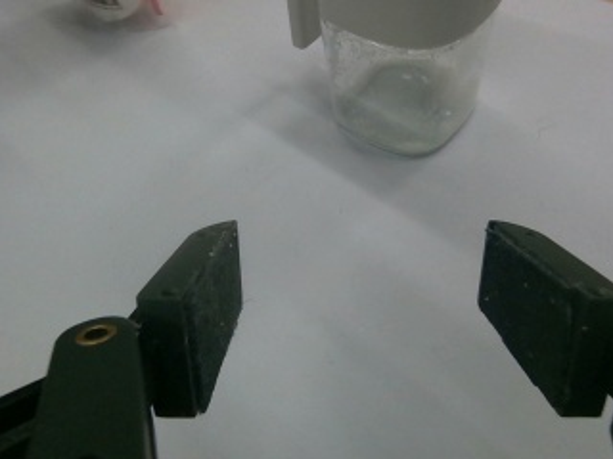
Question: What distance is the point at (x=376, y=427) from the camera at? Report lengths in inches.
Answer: about 6.0 inches

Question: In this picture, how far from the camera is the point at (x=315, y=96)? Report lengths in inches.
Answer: about 10.4 inches

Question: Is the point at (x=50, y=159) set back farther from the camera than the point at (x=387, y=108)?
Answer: yep

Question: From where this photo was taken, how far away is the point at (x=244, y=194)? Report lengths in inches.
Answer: about 8.9 inches

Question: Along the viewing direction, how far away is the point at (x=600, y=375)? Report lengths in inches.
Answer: about 2.7 inches

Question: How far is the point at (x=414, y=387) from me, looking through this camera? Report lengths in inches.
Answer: about 6.2 inches

